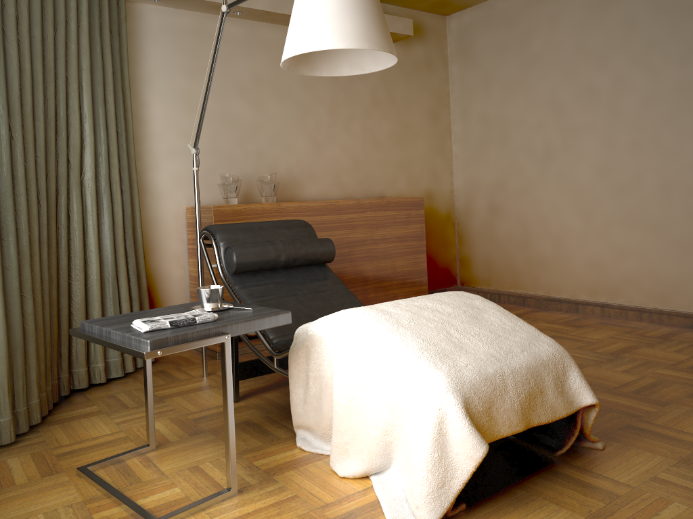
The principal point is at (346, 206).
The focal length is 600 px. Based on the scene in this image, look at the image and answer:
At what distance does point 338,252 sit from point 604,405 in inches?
77.1

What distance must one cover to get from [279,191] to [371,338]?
2.47 metres

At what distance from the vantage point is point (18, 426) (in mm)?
2367

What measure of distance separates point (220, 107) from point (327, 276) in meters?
1.59

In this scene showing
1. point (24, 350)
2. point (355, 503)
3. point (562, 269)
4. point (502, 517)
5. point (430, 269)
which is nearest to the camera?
point (502, 517)

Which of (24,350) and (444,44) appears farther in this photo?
(444,44)

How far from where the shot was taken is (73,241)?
2.93m

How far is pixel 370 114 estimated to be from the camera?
4.73 metres

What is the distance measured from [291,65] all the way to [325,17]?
1.10ft

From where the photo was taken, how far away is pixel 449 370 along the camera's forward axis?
1.71 m

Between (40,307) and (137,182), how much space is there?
103cm

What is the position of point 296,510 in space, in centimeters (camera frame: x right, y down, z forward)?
(-14, 88, 172)

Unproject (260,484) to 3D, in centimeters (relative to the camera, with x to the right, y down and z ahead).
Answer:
(-27, 88, 189)

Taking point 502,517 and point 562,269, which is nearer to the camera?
point 502,517

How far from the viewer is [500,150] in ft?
15.9

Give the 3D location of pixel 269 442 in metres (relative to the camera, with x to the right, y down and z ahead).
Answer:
(-0.29, 0.88, 2.22)

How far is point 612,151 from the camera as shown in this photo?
408 centimetres

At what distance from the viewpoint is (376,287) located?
13.7 feet

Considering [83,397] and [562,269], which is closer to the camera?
[83,397]

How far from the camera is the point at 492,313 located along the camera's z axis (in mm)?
2118

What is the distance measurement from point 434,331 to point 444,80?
3.69 m

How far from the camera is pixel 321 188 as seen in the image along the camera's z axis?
4439mm

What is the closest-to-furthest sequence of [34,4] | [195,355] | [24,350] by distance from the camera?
1. [24,350]
2. [34,4]
3. [195,355]
